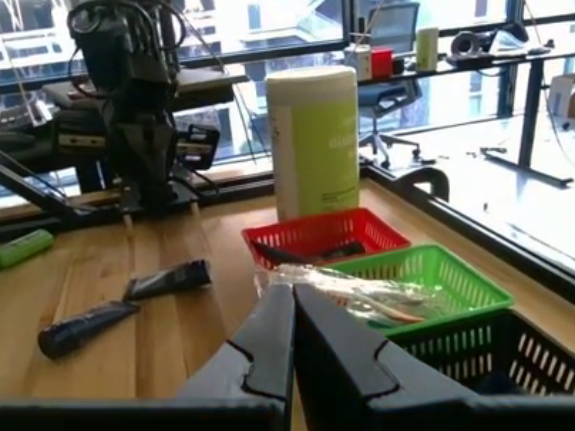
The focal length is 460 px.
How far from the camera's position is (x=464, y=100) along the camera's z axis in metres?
3.894

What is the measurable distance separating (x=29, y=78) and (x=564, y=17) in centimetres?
424.8

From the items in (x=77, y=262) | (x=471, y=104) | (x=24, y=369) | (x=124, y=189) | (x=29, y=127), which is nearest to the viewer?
(x=24, y=369)

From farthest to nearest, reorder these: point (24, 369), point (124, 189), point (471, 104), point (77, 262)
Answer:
point (471, 104) → point (124, 189) → point (77, 262) → point (24, 369)

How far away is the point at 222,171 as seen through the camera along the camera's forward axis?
34.37 inches

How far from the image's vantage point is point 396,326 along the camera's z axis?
34.5 cm

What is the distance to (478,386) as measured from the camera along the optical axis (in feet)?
1.137

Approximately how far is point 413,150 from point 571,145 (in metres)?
1.159

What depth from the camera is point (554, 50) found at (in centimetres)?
282.6

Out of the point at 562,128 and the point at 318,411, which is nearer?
the point at 318,411

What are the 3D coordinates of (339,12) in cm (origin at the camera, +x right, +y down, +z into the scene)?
(37.4, -149.6, 343.8)

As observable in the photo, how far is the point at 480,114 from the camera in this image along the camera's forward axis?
3978 mm

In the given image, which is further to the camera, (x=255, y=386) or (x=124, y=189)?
(x=124, y=189)

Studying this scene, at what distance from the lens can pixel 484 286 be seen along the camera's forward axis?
15.45 inches

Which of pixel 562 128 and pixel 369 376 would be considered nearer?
pixel 369 376

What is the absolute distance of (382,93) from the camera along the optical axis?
10.790 feet

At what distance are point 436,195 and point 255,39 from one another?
293.5cm

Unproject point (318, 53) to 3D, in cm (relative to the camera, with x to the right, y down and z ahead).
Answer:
(22.0, -120.5, 346.6)

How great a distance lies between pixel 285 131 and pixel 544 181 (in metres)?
3.018

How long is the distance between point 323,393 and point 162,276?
1.523 feet

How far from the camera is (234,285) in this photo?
20.44 inches

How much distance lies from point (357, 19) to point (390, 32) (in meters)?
0.263

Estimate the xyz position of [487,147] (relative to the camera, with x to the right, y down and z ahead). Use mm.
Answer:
(1516, -519, 3635)
